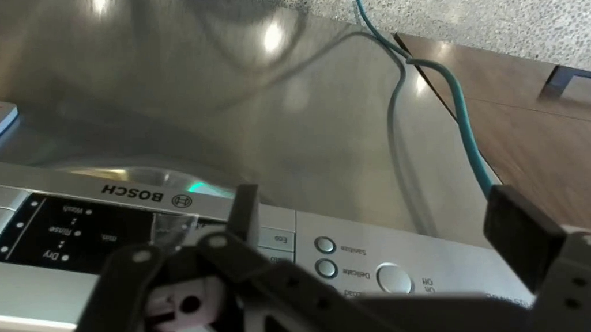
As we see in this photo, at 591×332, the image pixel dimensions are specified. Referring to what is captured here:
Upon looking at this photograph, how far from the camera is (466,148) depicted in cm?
31.9

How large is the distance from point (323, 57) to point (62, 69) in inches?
13.41

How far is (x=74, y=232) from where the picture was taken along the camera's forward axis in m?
0.220

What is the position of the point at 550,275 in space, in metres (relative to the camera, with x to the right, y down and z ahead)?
(0.056, 0.024, 0.095)

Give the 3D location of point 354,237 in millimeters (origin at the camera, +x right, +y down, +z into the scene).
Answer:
(37, 44, 264)

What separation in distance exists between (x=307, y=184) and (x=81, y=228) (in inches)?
6.49

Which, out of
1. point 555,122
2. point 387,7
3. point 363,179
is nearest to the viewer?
point 363,179

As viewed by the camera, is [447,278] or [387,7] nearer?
[447,278]

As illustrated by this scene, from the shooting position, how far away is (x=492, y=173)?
404 millimetres

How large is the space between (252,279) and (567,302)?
0.064 meters

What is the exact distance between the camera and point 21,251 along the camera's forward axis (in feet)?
0.679

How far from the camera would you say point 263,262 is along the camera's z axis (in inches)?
4.13

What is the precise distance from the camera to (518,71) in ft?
2.522

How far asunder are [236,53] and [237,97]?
14.0cm

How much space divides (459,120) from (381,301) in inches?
11.19

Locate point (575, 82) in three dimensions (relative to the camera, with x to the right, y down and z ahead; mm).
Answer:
(488, -146, 744)

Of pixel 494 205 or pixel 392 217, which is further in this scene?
pixel 392 217

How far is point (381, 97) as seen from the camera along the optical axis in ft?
1.712

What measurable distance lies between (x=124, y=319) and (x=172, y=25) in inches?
22.57

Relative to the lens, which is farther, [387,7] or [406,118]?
[387,7]

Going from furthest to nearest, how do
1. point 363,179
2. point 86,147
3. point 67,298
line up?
point 363,179
point 86,147
point 67,298

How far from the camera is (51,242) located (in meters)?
0.213

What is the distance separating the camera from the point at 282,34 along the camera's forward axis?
0.672m
